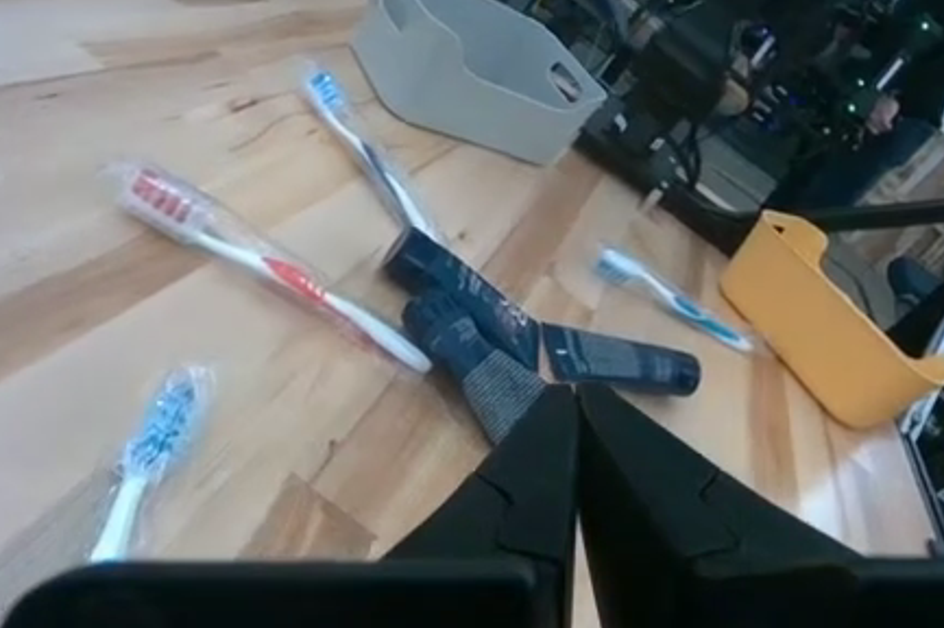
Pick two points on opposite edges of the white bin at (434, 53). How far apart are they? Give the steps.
Physical span ≈ 20.0 cm
Edge pixels: (364, 17), (580, 125)
Span in the image = √((580 − 364)² + (125 − 17)²) = 241 px
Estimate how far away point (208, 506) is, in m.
0.239
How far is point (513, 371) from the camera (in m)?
0.350
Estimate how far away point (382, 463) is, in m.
0.295
